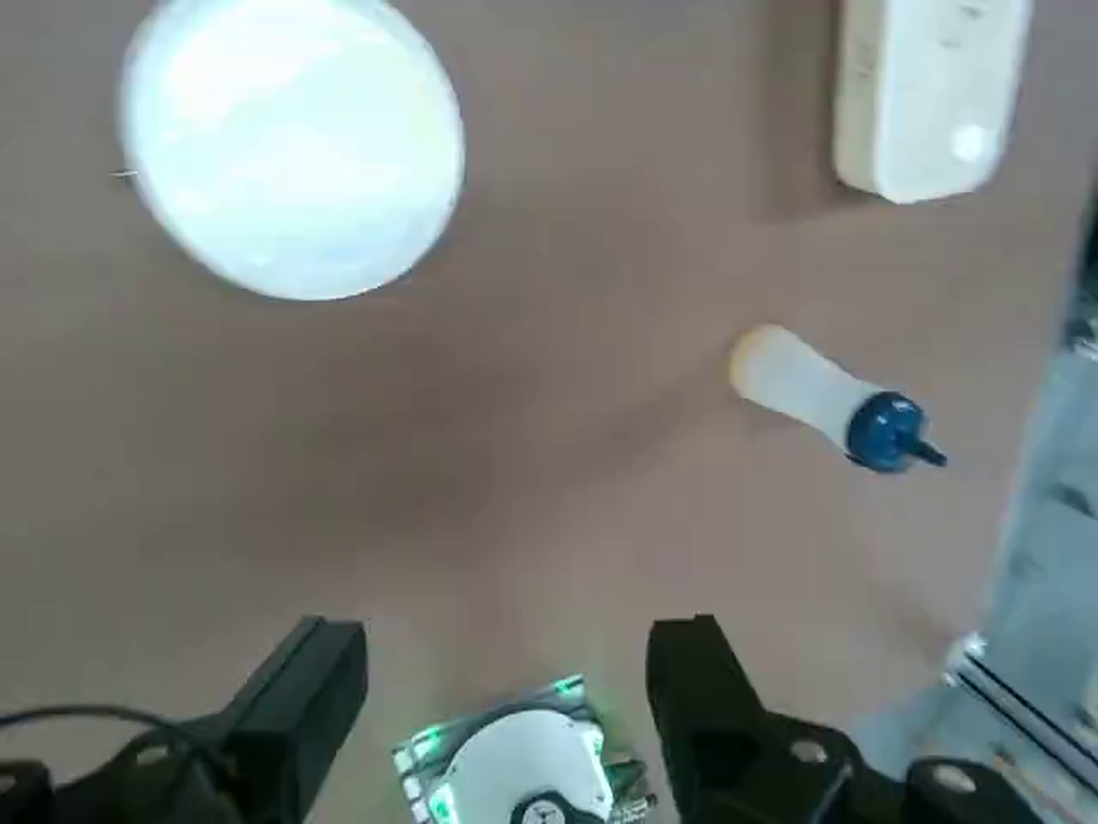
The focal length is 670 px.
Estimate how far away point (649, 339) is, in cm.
54.6
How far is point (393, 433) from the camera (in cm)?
50.5
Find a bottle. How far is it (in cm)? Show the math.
Pixel: (776, 369)
Opposite edges: (735, 347), (942, 465)
Span in the image = sqrt((942 - 735)^2 + (465 - 347)^2) = 238 px
Physical span: about 18.7 cm
Depth = focal length * physical span / span in the image = 670 * 18.7 / 238 = 52.6 cm
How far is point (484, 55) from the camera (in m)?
0.422
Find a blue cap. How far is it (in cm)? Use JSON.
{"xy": [886, 442], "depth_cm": 45.2}
